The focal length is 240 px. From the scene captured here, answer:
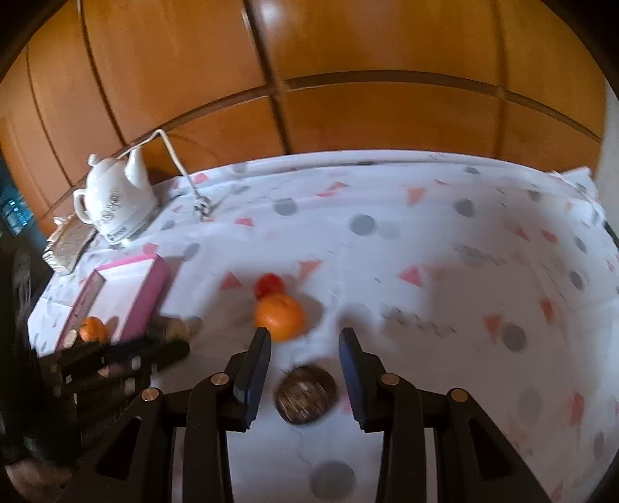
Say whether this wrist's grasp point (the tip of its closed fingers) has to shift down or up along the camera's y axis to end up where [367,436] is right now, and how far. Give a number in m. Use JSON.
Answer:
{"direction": "down", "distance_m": 0.076}

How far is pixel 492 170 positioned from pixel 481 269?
0.245 metres

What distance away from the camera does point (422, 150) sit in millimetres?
329

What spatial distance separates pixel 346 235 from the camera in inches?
10.22

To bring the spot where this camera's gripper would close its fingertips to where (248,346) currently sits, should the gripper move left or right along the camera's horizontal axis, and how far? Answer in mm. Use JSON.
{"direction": "left", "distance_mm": 49}

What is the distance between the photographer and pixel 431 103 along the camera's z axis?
0.866 ft

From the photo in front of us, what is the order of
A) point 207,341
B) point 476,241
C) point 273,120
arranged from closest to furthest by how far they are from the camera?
point 207,341, point 476,241, point 273,120

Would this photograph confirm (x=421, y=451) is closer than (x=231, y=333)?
Yes

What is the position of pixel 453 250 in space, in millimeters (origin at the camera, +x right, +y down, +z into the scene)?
(159, -21, 219)

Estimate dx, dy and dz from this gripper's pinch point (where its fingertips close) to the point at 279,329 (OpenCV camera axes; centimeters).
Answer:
(-1.9, 0.6, 3.8)

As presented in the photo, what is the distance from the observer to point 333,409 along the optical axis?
0.146 meters

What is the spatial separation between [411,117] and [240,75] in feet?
0.920

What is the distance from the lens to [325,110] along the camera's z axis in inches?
12.36

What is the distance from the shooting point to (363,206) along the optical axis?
278mm

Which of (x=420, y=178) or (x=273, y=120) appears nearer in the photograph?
(x=420, y=178)

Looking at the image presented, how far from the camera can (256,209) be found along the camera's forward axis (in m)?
0.306

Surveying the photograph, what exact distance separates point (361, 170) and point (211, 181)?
27.1 cm

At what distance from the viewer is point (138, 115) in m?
0.323

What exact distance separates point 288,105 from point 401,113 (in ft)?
0.596

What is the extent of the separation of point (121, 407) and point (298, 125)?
0.413 m

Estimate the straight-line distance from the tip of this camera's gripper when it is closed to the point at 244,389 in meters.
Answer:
0.061

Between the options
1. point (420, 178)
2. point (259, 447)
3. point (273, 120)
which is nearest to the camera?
point (259, 447)

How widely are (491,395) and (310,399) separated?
14.0cm

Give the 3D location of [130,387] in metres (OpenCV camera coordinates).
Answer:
(-0.094, 0.063, 0.091)

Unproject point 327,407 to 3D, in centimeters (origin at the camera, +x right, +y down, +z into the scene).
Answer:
(1.4, 8.8, 13.4)

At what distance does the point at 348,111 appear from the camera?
1.014ft

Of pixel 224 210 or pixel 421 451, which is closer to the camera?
pixel 421 451
